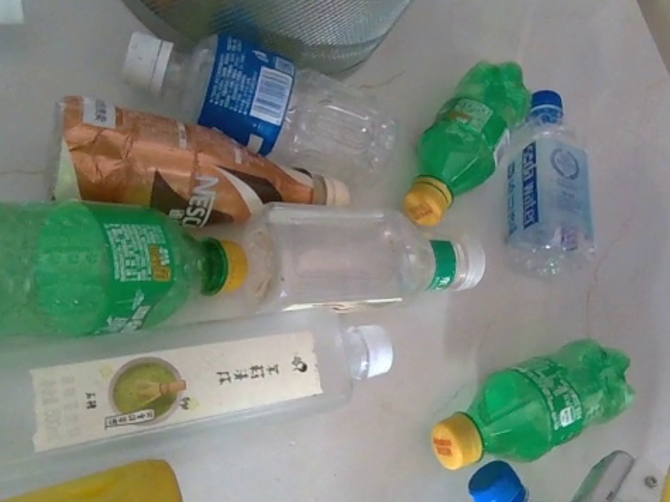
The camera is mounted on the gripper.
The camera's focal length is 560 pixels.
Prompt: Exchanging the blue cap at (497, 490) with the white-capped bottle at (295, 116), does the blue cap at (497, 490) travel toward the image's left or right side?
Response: Left

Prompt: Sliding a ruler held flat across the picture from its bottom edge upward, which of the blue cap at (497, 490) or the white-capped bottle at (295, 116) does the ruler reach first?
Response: The blue cap

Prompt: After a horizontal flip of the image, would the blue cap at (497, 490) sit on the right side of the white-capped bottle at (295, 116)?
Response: No

